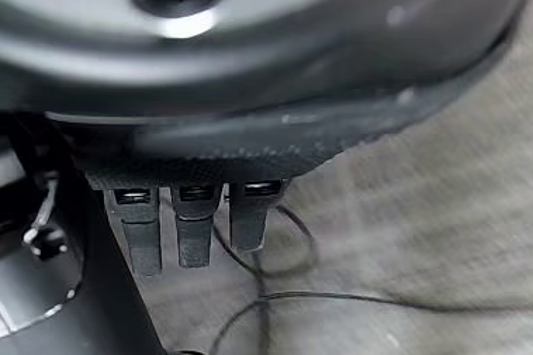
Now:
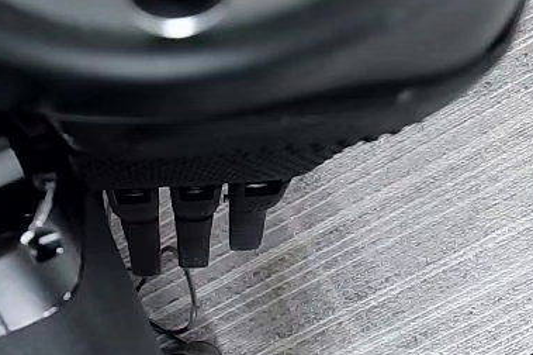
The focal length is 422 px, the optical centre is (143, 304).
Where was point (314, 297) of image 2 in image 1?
[332, 186]
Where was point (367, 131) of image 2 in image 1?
on the gripper
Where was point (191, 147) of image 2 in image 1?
on the gripper
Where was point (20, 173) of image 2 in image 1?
on the gripper
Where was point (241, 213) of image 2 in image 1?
on the gripper
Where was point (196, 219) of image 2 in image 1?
on the gripper
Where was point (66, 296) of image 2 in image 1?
on the gripper
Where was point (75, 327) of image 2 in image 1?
on the gripper
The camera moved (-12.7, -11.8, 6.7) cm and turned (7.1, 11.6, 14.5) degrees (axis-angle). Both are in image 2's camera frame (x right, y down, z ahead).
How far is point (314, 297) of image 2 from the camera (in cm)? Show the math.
Same point in image 1: (332, 186)
Lens distortion: small
Corrected for the turn = (332, 186) rotated by (-7.1, -11.6, -14.5) degrees = (208, 216)
Parallax in x = 208 − 314 = -106 px
Pixels from centre = 208 − 143 = 65 px
Depth = (focal length × move right − pixels from centre × move ahead) ÷ parallax = (422 × (-12.7) − 65 × 6.7) ÷ (-106) = (-5359.4 − 435.5) ÷ (-106) = -5794.9 ÷ (-106) = 54.7 cm
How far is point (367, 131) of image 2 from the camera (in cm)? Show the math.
Same point in image 1: it moves with the camera, so can't triangulate
Depth by eye ≈ 6.2 cm
